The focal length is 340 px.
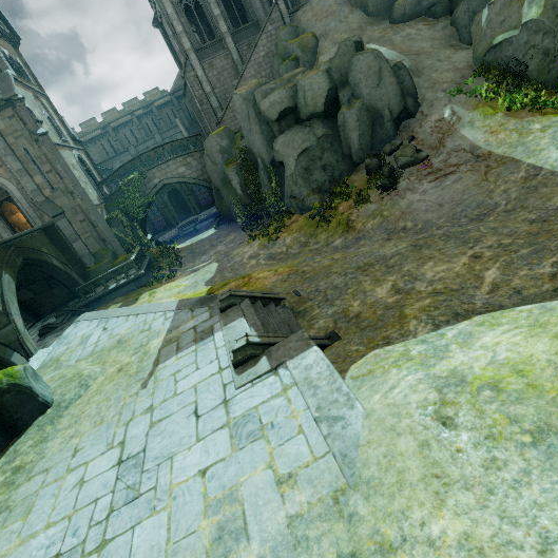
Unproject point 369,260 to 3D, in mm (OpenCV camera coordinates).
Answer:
(2887, -635, 10963)

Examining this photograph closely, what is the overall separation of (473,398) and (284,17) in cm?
2997

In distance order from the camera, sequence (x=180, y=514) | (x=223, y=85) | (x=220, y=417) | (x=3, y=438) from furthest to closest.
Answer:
(x=223, y=85) > (x=3, y=438) > (x=220, y=417) > (x=180, y=514)

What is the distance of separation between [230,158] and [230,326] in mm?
18445

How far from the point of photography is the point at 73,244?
2184 cm

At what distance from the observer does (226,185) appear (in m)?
25.3

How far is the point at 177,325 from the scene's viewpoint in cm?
1072

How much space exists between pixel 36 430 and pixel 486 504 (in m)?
9.65

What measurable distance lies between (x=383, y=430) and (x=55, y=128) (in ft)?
99.2

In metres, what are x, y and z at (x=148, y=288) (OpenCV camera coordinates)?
(-7.86, 0.53, 19.90)

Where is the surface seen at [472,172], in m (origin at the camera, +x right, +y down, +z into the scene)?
(7.32, -4.09, 12.99)

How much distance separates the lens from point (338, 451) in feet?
15.2

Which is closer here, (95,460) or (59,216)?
(95,460)

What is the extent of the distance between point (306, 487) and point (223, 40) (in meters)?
32.0

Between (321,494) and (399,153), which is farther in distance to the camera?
(399,153)

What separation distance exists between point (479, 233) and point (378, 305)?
401 centimetres

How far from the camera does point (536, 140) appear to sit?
1226 centimetres

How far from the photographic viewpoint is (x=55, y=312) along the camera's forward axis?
18992 millimetres

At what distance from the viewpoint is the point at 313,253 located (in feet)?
49.0

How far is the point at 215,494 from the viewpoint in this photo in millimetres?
4899

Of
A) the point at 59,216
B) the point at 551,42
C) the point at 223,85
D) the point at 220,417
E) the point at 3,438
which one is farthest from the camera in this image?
the point at 223,85

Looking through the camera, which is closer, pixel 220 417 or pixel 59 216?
pixel 220 417

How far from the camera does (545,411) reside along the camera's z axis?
12.1 feet
